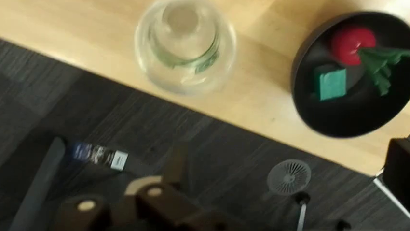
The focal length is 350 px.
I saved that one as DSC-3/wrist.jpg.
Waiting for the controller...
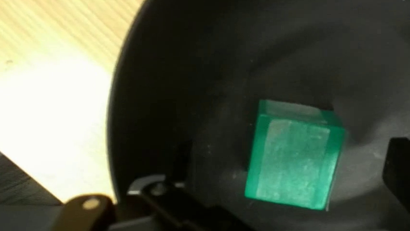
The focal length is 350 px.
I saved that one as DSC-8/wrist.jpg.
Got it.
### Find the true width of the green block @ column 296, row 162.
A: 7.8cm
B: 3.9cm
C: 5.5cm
B

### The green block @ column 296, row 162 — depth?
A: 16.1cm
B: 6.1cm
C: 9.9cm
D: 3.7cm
A

